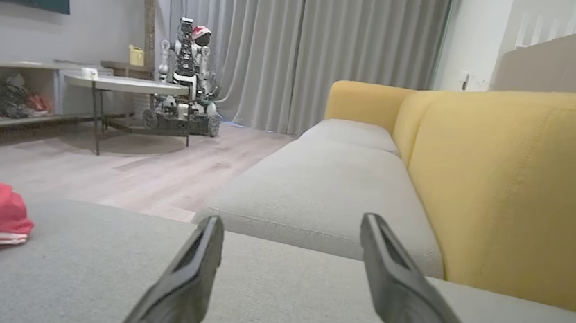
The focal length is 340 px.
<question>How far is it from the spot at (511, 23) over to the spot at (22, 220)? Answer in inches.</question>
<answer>75.5</answer>
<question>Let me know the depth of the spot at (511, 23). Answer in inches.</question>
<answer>61.9</answer>
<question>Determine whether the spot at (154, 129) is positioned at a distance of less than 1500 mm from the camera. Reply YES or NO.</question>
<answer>NO</answer>
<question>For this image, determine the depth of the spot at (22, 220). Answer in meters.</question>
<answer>0.454</answer>
